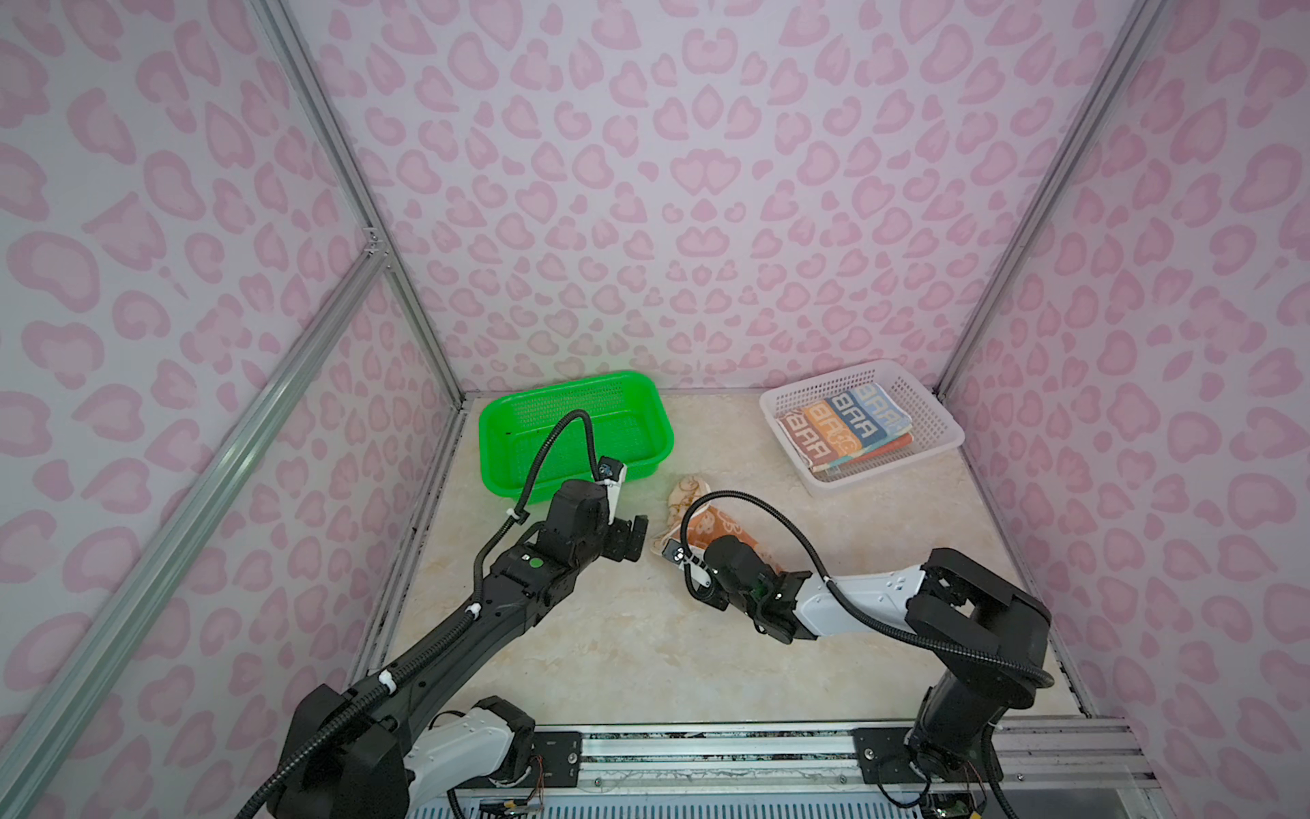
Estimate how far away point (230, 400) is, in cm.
66.5
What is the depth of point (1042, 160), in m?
0.859
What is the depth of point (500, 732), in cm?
62.0
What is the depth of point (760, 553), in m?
0.939
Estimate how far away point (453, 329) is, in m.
1.128
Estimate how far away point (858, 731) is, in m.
0.770
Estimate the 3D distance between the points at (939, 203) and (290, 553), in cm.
121.6
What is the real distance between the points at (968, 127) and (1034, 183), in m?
0.177
